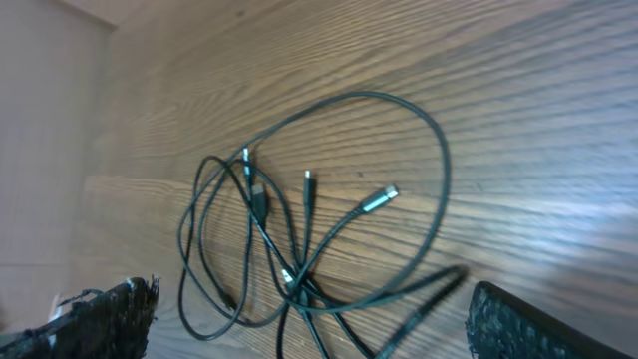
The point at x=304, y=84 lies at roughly 321 mm from the camera.
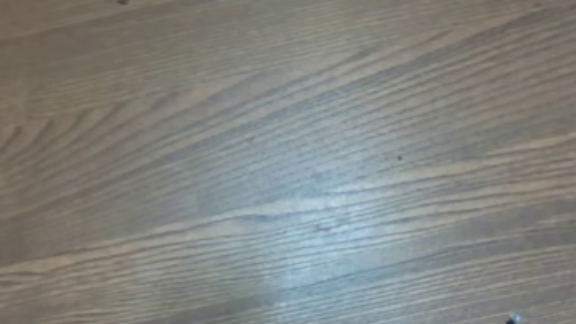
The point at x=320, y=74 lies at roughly 483 mm from the camera.
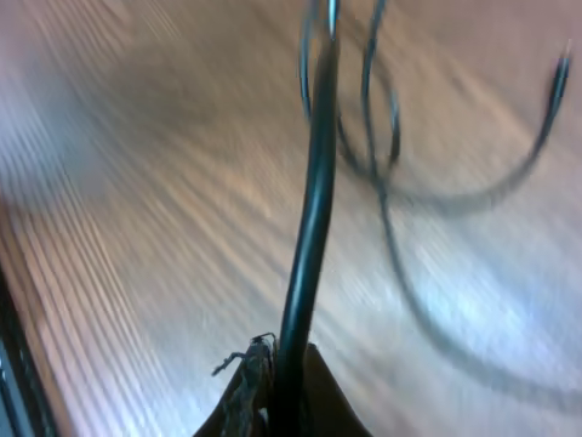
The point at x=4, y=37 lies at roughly 403 mm from the camera.
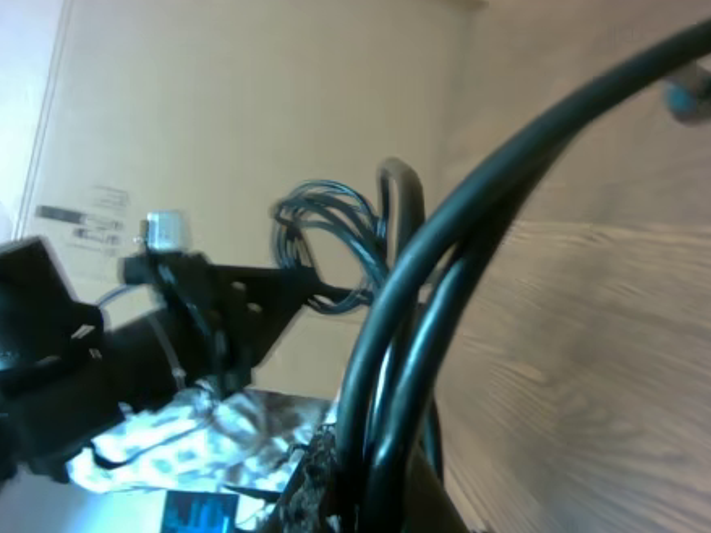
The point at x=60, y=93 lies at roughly 883 mm from the camera.
